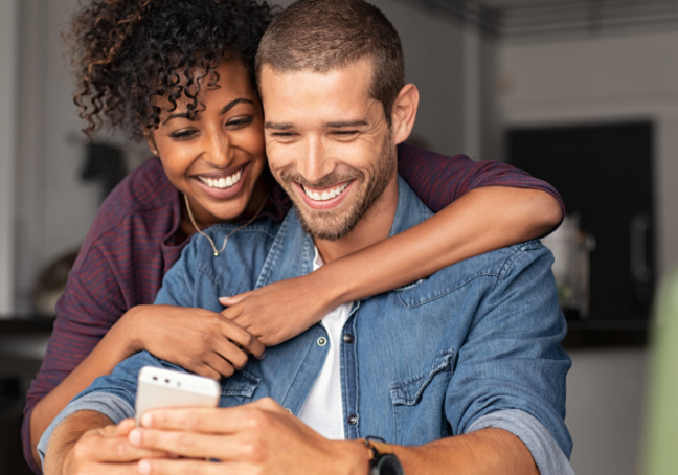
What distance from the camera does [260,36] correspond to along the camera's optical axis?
179 centimetres

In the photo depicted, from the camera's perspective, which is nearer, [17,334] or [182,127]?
[182,127]

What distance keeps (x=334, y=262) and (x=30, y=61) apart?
3326 millimetres

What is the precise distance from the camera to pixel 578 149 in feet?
27.2

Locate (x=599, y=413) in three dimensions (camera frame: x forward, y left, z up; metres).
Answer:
(3.04, -0.76, -0.51)

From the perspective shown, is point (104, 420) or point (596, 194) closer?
point (104, 420)

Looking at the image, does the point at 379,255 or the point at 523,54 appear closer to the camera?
the point at 379,255

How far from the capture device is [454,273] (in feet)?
4.92

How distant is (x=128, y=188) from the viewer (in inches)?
77.6

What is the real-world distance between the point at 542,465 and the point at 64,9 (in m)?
3.93

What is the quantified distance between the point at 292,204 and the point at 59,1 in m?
3.23

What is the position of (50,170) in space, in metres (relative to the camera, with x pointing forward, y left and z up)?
(4.60, 1.30, 0.30)

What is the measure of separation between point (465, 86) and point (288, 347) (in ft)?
22.1

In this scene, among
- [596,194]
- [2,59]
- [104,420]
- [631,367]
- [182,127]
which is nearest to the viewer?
[104,420]

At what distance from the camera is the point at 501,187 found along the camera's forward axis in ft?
5.10

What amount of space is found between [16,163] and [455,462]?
3.65m

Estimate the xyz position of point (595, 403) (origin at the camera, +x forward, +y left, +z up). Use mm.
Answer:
(3038, -749, -484)

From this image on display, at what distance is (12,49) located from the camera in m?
4.15

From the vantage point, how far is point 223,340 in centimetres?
145

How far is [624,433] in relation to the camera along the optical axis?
3.14 meters

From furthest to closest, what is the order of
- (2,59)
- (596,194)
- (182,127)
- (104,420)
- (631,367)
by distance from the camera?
(596,194) → (2,59) → (631,367) → (182,127) → (104,420)

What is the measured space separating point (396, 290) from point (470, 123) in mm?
6708

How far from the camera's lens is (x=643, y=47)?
7942mm
